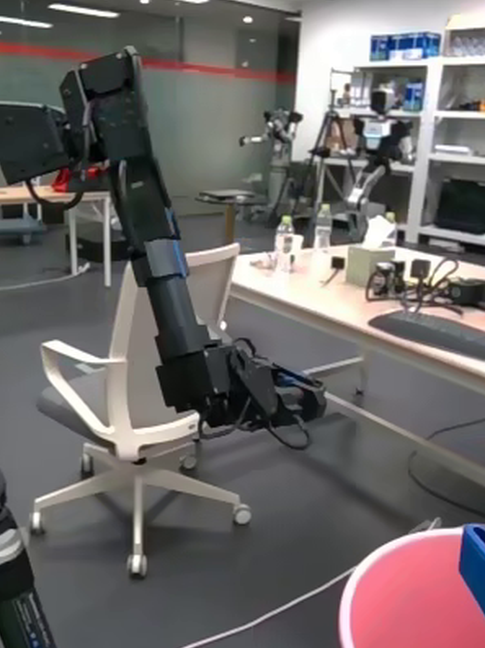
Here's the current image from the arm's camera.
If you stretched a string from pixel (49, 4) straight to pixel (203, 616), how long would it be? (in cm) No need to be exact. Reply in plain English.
They're about 660 cm apart.
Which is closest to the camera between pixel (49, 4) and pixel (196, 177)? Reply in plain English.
The closer one is pixel (49, 4).
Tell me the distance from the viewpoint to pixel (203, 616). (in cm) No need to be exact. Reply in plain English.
Looks like 168 cm.
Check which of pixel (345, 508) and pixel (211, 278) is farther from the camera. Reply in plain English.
Pixel (345, 508), by depth.
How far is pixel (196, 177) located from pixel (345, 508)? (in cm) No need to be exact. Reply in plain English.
About 596 cm.
